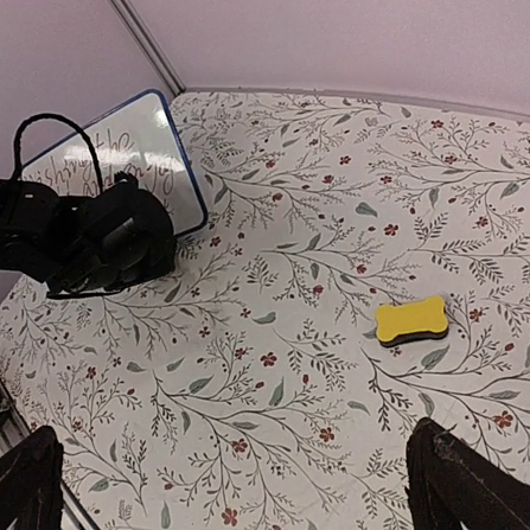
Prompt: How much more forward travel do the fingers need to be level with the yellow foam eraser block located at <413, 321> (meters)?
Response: around 0.219 meters

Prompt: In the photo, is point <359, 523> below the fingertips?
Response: yes

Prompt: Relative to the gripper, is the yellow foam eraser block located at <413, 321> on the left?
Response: no

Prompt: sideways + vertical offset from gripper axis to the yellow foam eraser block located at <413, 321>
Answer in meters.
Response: 0.170 meters to the right, then 0.126 meters down

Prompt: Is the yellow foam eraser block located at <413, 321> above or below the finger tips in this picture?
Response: above

